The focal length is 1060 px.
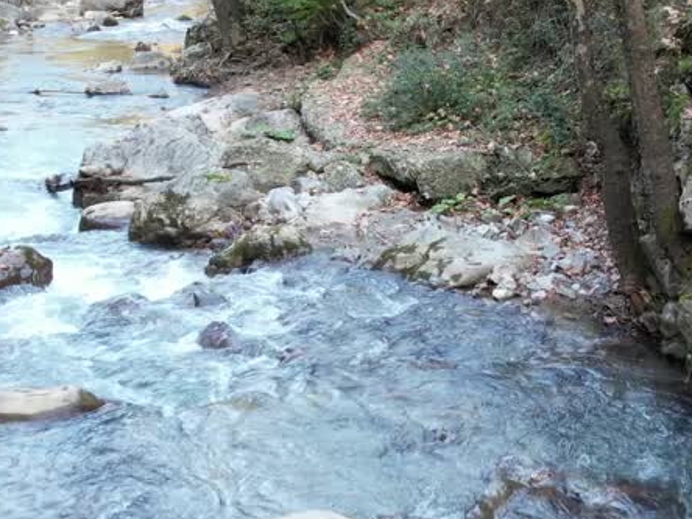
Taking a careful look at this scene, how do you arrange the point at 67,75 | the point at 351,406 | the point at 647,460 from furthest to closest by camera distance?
the point at 67,75, the point at 351,406, the point at 647,460

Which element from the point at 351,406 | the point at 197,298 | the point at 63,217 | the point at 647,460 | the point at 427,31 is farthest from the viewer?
the point at 427,31

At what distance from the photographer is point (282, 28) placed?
26.3 metres

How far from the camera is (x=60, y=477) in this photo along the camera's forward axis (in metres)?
8.99

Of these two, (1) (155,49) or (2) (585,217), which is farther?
(1) (155,49)

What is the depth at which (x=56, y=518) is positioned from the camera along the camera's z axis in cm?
833

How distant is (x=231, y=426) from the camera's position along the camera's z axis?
9858 millimetres

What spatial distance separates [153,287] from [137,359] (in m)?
2.31

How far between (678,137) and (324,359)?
14.3ft

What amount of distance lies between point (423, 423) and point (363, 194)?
679cm

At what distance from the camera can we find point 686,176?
33.5 feet

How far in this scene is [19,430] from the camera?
9.90m

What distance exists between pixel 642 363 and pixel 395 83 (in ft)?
30.3

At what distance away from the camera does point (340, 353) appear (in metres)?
11.4

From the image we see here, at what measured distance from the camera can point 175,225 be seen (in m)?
15.4

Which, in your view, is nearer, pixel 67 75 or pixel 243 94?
pixel 243 94

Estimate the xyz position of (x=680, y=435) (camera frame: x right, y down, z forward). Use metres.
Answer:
(2.94, 1.54, 8.94)

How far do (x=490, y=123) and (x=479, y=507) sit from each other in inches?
357

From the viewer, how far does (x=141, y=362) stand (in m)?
11.5

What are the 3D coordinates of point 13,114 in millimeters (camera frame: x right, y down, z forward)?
(-7005, -3031, 24231)

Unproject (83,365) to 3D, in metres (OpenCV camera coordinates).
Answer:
(-2.70, 1.13, 11.47)

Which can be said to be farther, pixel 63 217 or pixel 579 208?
pixel 63 217

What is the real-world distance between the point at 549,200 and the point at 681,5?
3.46 m
